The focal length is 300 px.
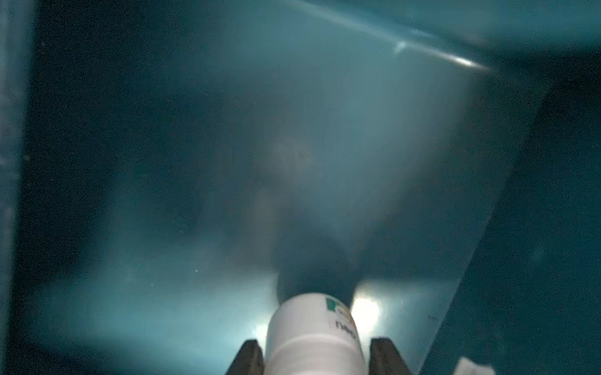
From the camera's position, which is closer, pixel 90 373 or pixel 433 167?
pixel 433 167

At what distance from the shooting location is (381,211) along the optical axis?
0.12 m

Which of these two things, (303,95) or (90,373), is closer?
(303,95)

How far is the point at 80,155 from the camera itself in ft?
0.41

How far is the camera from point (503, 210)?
108mm

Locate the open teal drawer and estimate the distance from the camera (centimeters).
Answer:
(388, 130), 10.9 centimeters

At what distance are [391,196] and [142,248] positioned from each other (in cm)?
10.8

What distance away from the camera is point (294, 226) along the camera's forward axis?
12.1 centimetres

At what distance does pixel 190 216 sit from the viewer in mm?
126

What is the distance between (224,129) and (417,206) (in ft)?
0.26

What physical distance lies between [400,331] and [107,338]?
13.5 centimetres

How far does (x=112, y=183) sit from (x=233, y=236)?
0.06m

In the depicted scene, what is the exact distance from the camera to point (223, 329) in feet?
0.44

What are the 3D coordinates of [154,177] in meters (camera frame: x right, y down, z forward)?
(-0.059, -0.004, 0.124)

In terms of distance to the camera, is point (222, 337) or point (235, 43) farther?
point (222, 337)

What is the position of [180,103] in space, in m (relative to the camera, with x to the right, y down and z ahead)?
(-0.046, -0.030, 0.115)

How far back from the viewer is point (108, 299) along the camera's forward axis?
140 millimetres

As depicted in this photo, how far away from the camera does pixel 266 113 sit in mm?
112
